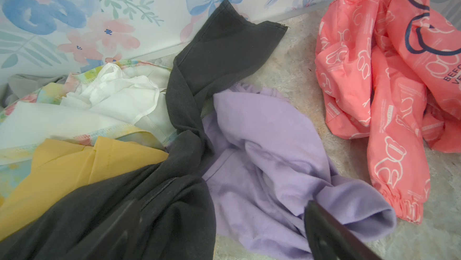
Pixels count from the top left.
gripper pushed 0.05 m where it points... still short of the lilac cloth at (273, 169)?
Yes
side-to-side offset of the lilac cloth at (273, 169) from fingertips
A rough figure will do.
7 cm right
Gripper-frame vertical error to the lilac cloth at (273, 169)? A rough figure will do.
7 cm down
